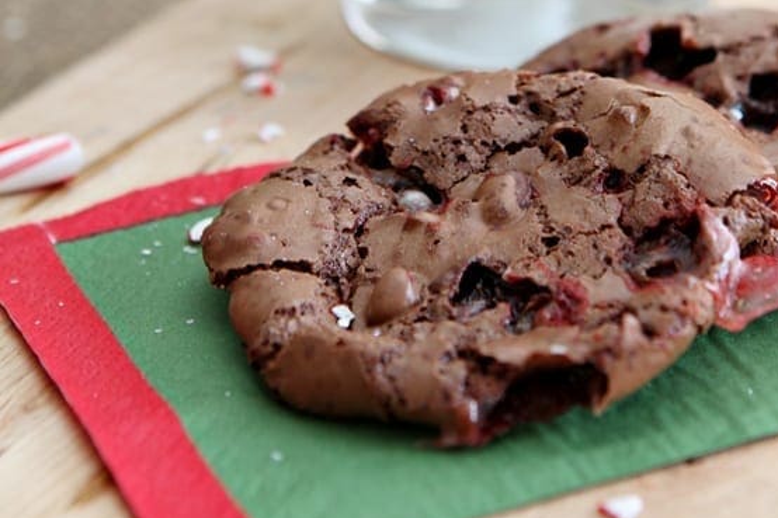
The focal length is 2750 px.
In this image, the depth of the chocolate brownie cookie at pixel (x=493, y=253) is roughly 40.8 centimetres.
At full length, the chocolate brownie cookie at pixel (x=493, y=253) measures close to 8.0 centimetres.
